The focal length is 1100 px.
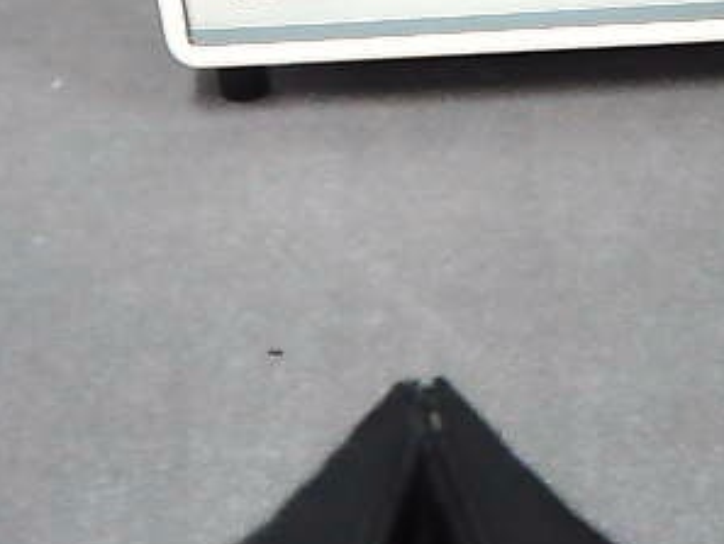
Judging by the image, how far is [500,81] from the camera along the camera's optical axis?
0.413m

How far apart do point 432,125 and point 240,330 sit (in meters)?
0.120

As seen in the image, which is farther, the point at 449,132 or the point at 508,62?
the point at 508,62

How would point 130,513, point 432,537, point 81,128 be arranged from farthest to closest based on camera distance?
point 81,128
point 130,513
point 432,537

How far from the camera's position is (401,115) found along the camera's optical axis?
0.399m

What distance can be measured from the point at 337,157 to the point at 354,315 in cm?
8.4

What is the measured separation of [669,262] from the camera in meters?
0.324

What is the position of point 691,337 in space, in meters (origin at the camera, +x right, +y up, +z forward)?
(0.089, -0.018, 0.298)

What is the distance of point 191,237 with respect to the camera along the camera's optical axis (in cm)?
35.0

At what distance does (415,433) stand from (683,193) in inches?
10.18

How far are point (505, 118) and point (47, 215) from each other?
0.160 m

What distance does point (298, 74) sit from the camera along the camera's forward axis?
429 millimetres

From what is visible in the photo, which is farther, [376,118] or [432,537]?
[376,118]

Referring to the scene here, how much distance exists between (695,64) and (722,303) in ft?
0.460

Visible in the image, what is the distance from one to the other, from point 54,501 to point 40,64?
23.2 cm

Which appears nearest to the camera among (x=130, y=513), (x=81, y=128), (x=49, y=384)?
(x=130, y=513)

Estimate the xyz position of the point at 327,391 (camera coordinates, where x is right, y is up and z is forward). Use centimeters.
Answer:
(-0.9, -3.1, 29.3)

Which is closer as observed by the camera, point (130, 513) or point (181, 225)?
point (130, 513)

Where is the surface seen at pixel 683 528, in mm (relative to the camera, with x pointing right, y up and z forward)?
(72, -57, 251)

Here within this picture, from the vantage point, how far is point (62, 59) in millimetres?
452

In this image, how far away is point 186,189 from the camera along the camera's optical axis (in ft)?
1.223

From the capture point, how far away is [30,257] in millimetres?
348

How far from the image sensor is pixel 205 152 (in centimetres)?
38.9
